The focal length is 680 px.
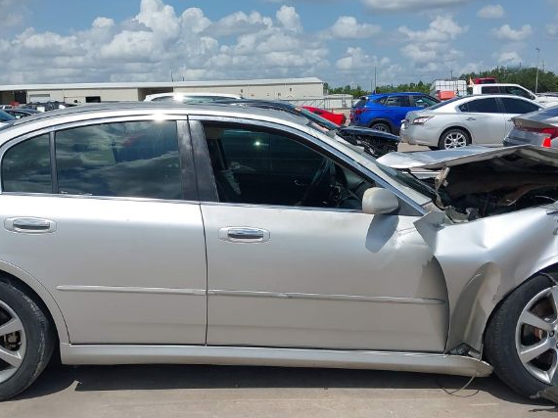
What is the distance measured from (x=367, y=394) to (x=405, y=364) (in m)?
0.33

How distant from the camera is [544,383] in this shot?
3.81 meters

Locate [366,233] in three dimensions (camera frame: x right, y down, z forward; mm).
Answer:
(466, 131, 3695)

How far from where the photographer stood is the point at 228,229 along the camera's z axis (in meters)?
3.66

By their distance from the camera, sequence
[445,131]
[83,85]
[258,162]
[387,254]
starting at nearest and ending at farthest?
[387,254]
[258,162]
[445,131]
[83,85]

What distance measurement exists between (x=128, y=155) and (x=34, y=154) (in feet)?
1.77

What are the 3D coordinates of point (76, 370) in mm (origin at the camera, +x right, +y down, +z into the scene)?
(-1280, 1023, 4250)

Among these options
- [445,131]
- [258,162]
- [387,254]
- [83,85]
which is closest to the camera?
[387,254]

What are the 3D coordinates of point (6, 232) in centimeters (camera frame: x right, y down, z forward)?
(-148, 13, 362)

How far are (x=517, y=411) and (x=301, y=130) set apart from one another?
1933mm

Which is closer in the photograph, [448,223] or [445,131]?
[448,223]

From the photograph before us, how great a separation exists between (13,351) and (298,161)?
202cm

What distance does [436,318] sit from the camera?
148 inches

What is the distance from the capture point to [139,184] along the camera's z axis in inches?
149

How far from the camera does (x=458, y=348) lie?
382 centimetres

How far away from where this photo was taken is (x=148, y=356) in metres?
3.75

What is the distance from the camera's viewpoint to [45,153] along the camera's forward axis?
383 cm

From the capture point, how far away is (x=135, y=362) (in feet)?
12.4

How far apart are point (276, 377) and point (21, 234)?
5.66 feet

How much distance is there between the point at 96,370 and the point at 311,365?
4.66 feet

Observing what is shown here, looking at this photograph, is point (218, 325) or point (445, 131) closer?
point (218, 325)

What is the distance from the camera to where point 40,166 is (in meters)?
3.80

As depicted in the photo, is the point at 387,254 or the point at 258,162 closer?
the point at 387,254
